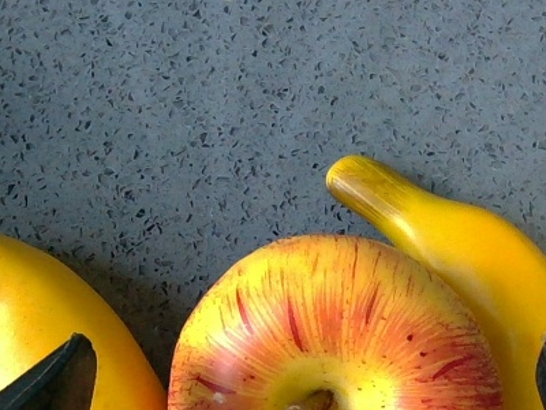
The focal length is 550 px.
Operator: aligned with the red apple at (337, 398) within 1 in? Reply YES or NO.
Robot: YES
